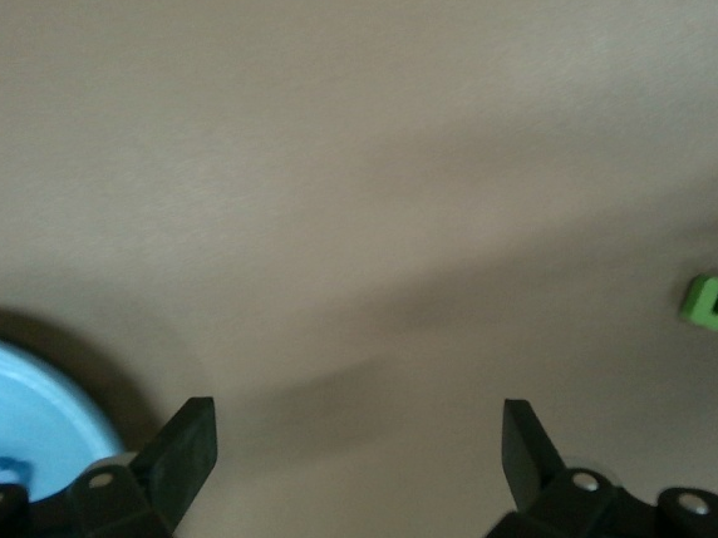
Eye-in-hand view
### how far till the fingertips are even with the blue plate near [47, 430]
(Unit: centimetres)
About 7.8 centimetres, forward only.

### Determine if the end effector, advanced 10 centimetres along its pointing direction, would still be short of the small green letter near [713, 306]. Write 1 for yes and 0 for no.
0

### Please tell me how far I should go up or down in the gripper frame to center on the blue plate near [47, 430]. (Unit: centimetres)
For the arm to point straight at the blue plate near [47, 430], its up/down shift in the end effector's frame is 4.1 centimetres down.

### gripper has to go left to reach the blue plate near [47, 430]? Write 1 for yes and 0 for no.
1

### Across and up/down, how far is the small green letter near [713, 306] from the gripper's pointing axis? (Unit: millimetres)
The gripper should go 173 millimetres right and 23 millimetres up.

